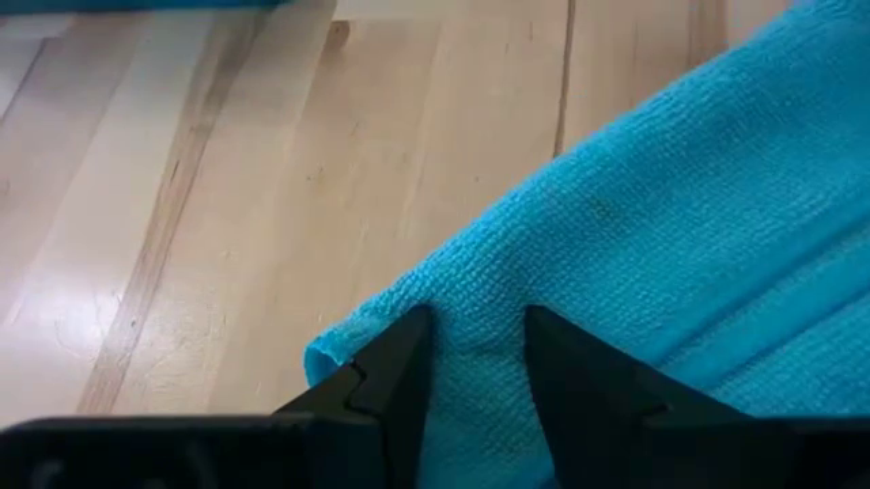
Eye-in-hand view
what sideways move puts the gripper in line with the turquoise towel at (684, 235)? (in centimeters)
Best guess: 4.8 centimeters to the right.
